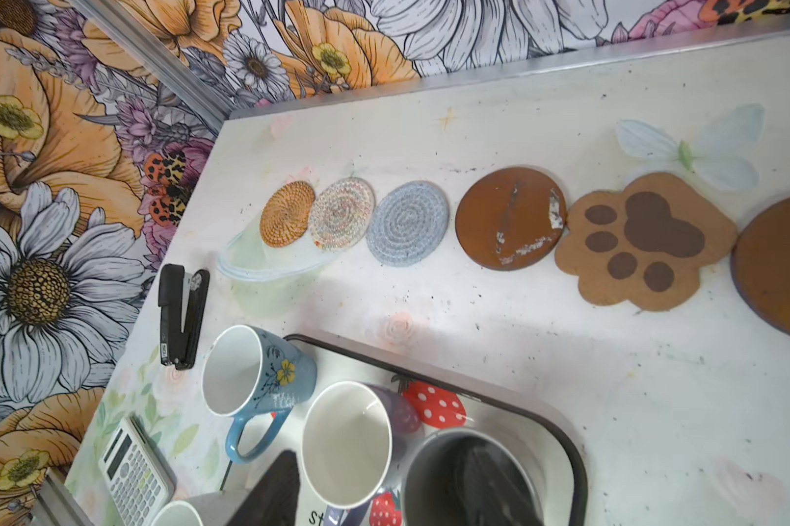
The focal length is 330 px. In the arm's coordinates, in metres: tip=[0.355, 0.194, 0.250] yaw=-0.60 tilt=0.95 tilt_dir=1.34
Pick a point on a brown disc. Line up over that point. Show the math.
Brown disc: at (506, 232)
Where the gripper would land: (501, 439)
Offset right in the picture ~ 0.033 m
Offset up in the picture ~ 0.182 m
Picture right, in the arm's axes = (cos(yaw), sin(yaw)) = (cos(-0.60), sin(-0.60)) = (0.825, -0.565)
Picture up, in the arm's axes = (-sin(yaw), cos(yaw)) = (0.565, 0.825)
Move = offset right * picture right + offset up * picture up = 0.033 * (0.825, -0.565) + 0.182 * (0.565, 0.825) = (0.130, 0.132) m
Target = tip + move = (0.355, 0.194) + (0.130, 0.132) = (0.485, 0.326) m
Distance to move = sqrt(0.130**2 + 0.132**2) = 0.185 m
Lined up before moving (within 0.02 m)? 0.185 >= 0.02, so no
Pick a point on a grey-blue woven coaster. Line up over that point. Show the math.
Grey-blue woven coaster: at (411, 216)
Where the gripper would land: (501, 439)
Offset right in the picture ~ -0.073 m
Offset up in the picture ~ 0.235 m
Picture right, in the arm's axes = (cos(yaw), sin(yaw)) = (cos(-0.60), sin(-0.60)) = (0.825, -0.565)
Picture up, in the arm's axes = (-sin(yaw), cos(yaw)) = (0.565, 0.825)
Move = offset right * picture right + offset up * picture up = -0.073 * (0.825, -0.565) + 0.235 * (0.565, 0.825) = (0.073, 0.235) m
Target = tip + move = (0.355, 0.194) + (0.073, 0.235) = (0.428, 0.429) m
Distance to move = sqrt(0.073**2 + 0.235**2) = 0.246 m
Lined up before moving (within 0.02 m)? 0.246 >= 0.02, so no
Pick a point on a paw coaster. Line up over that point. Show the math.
Paw coaster: at (647, 234)
Where the gripper would land: (501, 439)
Offset right in the picture ~ 0.145 m
Offset up in the picture ~ 0.155 m
Picture right, in the arm's axes = (cos(yaw), sin(yaw)) = (cos(-0.60), sin(-0.60)) = (0.825, -0.565)
Picture up, in the arm's axes = (-sin(yaw), cos(yaw)) = (0.565, 0.825)
Move = offset right * picture right + offset up * picture up = 0.145 * (0.825, -0.565) + 0.155 * (0.565, 0.825) = (0.207, 0.046) m
Target = tip + move = (0.355, 0.194) + (0.207, 0.046) = (0.562, 0.240) m
Distance to move = sqrt(0.207**2 + 0.046**2) = 0.212 m
Lined up before moving (within 0.02 m)? 0.212 >= 0.02, so no
